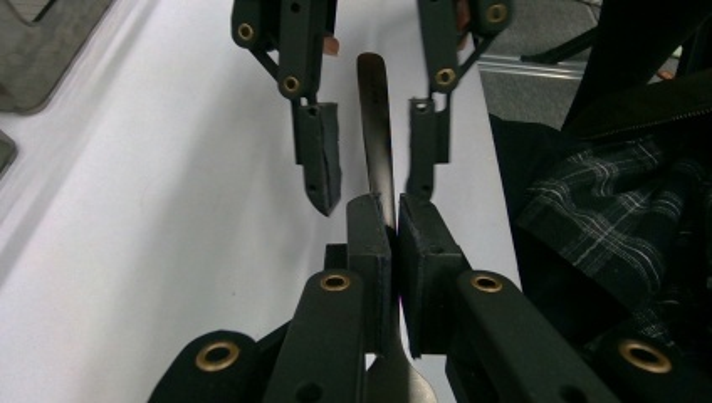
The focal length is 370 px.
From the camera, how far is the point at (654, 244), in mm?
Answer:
235 millimetres
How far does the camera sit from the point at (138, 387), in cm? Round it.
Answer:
14 centimetres
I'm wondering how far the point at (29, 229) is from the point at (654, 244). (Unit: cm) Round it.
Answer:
36 centimetres
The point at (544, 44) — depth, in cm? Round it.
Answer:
126 centimetres
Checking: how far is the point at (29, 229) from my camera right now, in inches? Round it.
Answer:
7 inches
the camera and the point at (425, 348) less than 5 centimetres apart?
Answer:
No
